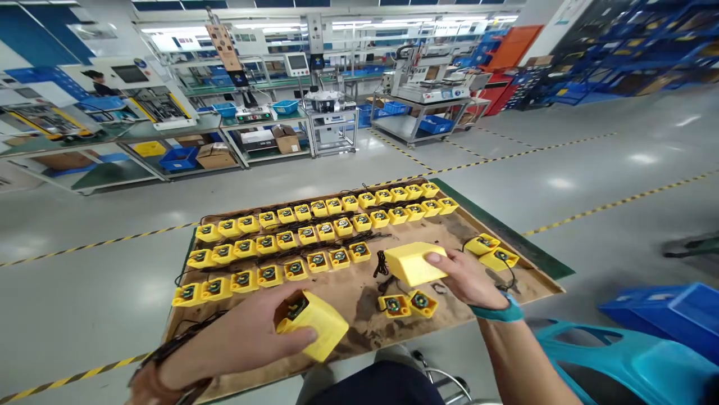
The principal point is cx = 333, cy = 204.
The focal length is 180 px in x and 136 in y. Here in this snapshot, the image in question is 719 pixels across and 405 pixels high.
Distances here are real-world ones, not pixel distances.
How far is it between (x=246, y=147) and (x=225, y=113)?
22.57 inches

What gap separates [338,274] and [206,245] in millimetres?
559

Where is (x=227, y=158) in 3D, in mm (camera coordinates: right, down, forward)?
(-1437, -824, 2385)

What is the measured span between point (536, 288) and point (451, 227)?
327 mm

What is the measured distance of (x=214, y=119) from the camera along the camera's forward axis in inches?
91.46

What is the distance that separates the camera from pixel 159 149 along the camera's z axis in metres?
2.884

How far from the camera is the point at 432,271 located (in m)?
0.254

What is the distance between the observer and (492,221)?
0.783 m

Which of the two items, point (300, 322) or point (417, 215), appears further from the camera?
point (417, 215)

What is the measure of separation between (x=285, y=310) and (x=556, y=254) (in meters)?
1.912

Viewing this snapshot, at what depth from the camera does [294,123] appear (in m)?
2.708

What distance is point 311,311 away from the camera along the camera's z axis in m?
0.211

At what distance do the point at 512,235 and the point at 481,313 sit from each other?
740 millimetres

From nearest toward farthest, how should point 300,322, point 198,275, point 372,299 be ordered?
point 300,322 < point 372,299 < point 198,275

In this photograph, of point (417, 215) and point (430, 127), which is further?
point (430, 127)

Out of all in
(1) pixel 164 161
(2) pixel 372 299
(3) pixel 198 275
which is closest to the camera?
(2) pixel 372 299

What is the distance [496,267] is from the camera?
56.2 cm

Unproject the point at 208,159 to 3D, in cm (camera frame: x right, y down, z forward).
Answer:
(-169.4, -80.7, 238.3)

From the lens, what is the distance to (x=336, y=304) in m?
0.530

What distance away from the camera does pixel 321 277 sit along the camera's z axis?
59.5cm

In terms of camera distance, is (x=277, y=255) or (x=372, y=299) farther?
(x=277, y=255)

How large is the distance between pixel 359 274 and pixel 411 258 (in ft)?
1.313

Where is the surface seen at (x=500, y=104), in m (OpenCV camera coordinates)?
(3.229, -2.574, 3.404)
